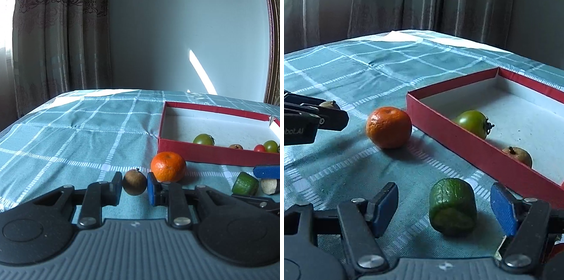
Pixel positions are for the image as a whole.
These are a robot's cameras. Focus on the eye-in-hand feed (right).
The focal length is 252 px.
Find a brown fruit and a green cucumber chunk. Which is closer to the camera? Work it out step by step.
Brown fruit: at (519, 156), depth ≈ 20.2 cm
Green cucumber chunk: at (452, 212), depth ≈ 15.3 cm
Comparison: 15.3 < 20.2
Closer: green cucumber chunk
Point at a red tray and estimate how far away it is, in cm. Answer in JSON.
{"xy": [448, 122], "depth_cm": 22.7}
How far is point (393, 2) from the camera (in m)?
0.893
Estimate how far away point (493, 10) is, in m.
1.231
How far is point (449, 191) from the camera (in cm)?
16.1
